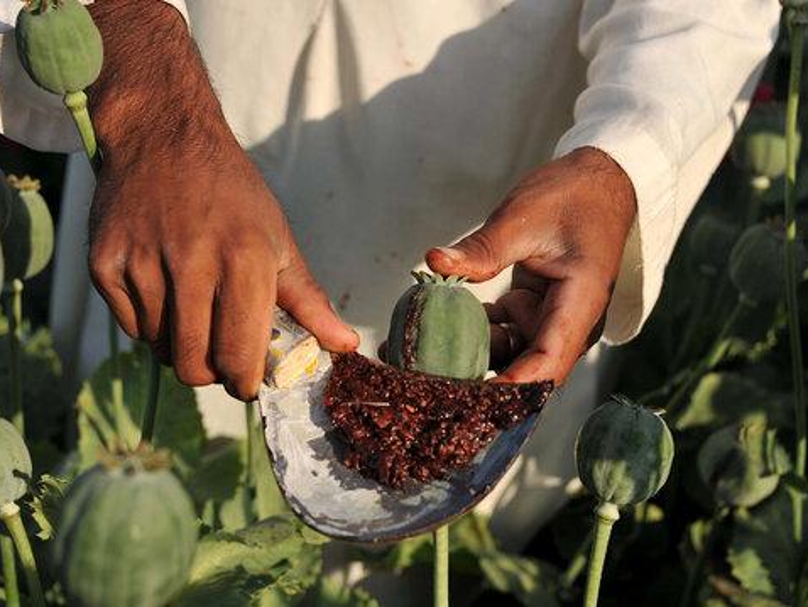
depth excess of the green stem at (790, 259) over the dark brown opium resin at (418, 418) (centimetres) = 16.9
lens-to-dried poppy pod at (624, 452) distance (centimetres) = 103.6
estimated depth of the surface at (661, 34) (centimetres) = 128.3
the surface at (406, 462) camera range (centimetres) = 109.1
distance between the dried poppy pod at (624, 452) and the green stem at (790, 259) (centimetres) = 28.6
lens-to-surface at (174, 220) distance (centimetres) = 105.2
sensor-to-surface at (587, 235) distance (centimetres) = 117.4
